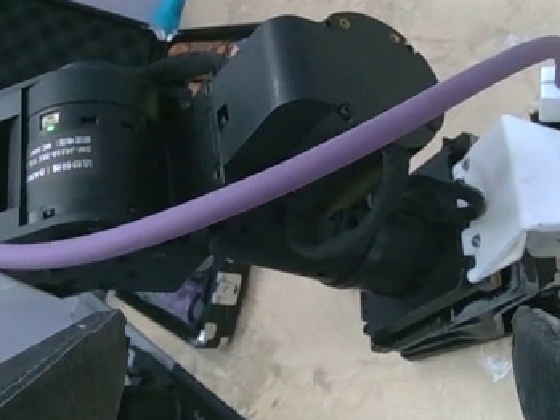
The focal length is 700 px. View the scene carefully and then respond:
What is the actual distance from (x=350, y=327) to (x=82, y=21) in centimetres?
46.5

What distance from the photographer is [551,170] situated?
264mm

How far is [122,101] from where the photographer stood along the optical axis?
261 mm

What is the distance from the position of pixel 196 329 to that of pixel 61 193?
0.405 metres

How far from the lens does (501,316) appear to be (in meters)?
0.377

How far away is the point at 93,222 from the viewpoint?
0.238 metres

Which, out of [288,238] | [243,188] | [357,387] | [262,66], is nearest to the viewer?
[243,188]

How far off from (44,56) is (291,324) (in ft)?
1.346

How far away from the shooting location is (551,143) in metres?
0.267

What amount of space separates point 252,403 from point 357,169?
41.2cm

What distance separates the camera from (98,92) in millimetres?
260

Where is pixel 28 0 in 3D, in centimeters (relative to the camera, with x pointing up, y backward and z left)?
(22.0, -75.5, 26.4)

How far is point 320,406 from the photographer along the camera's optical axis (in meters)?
0.542

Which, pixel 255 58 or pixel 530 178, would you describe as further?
pixel 530 178

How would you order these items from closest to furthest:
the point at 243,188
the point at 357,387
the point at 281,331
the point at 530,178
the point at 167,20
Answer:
1. the point at 243,188
2. the point at 530,178
3. the point at 357,387
4. the point at 281,331
5. the point at 167,20

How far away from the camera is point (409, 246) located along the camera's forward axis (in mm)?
310

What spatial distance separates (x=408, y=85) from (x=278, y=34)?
4.9 centimetres

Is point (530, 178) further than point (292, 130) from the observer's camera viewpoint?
Yes

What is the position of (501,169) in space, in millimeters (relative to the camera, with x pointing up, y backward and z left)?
(16, -278, -90)

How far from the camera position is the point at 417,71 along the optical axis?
0.248 metres

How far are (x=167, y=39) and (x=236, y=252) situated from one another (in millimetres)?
538

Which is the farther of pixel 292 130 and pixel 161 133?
pixel 161 133

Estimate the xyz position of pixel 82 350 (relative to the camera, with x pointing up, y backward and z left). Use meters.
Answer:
(-0.025, -0.123, 0.034)
